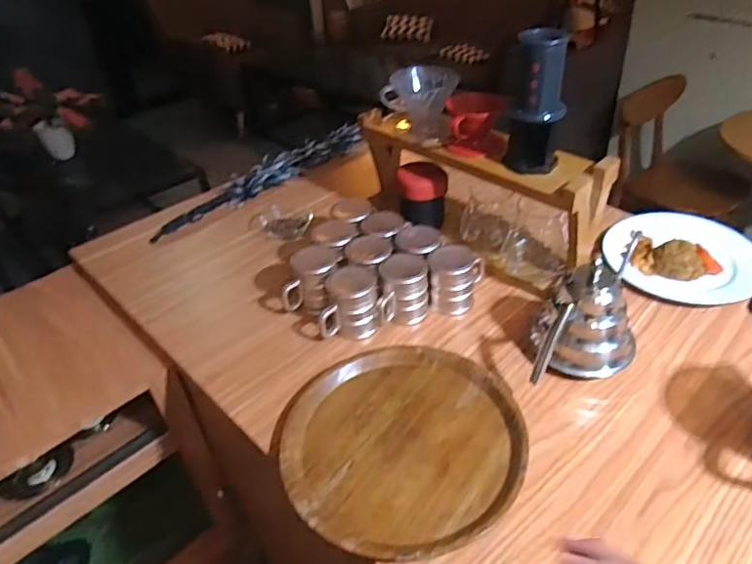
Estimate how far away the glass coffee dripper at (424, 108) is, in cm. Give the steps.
Endpoints: (379, 93), (453, 92)
Actual span: about 12.8 cm
Apparent span = sqrt((453 - 379)^2 + (93 - 92)^2) = 74 px
Focal length: about 550 px
Distance from the camera = focal length * actual span / apparent span = 550 * 12.8 / 74 = 95.1 cm
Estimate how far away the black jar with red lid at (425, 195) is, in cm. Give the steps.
Endpoints: (422, 161), (422, 225)
Actual span: about 11.6 cm
Apparent span = 225 - 161 = 64 px
Distance from the camera = focal length * actual span / apparent span = 550 * 11.6 / 64 = 99.7 cm
